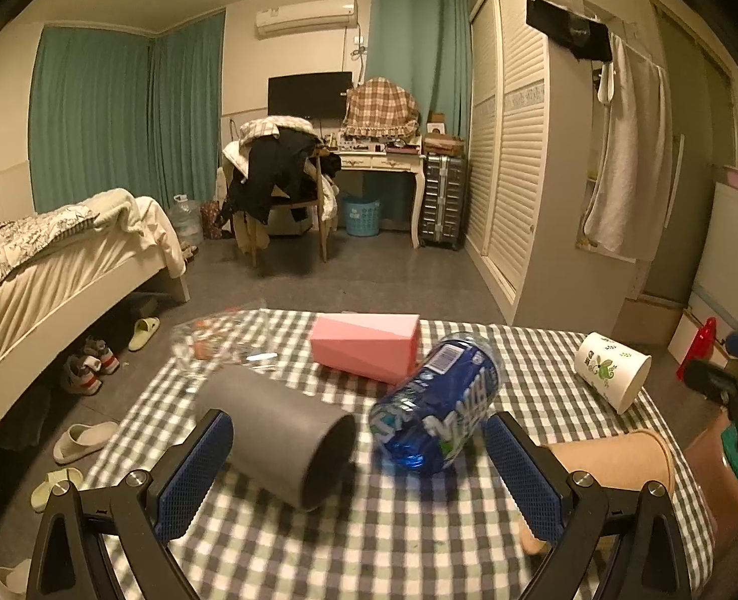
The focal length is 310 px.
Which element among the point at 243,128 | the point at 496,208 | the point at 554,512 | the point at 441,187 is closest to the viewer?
the point at 554,512

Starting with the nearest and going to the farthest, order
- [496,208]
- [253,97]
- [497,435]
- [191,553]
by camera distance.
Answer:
[497,435] < [191,553] < [496,208] < [253,97]

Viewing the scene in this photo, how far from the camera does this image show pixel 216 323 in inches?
10.12

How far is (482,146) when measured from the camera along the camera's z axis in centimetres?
191.0

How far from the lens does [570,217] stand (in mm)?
1021

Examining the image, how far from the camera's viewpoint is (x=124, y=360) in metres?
1.00

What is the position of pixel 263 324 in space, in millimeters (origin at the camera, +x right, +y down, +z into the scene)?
(-97, 22, 271)

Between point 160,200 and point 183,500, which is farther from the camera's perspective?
point 160,200

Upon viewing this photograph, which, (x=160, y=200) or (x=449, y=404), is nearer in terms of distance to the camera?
(x=449, y=404)

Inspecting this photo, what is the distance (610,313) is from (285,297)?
1.66m

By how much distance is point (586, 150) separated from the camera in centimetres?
88.7

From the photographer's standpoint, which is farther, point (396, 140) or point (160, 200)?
point (160, 200)

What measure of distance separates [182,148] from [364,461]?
3498 mm

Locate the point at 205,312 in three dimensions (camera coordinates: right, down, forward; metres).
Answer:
(-0.813, 0.048, 1.395)

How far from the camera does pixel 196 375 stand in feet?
0.86

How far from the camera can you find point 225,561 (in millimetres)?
123

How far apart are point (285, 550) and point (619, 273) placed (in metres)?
1.57

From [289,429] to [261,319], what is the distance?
0.456 ft

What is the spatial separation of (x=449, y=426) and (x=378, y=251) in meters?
2.09

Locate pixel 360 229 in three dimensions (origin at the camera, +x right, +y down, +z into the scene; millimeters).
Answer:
(-66, -575, 2487)

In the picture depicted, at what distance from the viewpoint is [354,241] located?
2.38m

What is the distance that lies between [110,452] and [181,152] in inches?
134.77

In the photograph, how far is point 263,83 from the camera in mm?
2202
